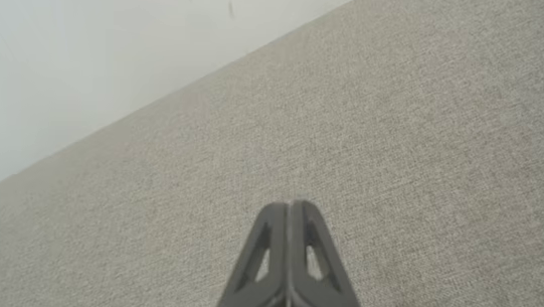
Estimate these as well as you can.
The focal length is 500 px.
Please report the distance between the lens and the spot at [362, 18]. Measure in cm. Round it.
Somewhere near 37 centimeters.

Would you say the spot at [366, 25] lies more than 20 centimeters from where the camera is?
Yes

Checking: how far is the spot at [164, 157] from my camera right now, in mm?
Close to 343 millimeters.

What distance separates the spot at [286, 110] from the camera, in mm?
It's 309 millimeters away.

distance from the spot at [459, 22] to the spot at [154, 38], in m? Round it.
approx 0.41 meters

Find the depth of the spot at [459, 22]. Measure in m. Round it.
It's roughly 0.29 meters from the lens.

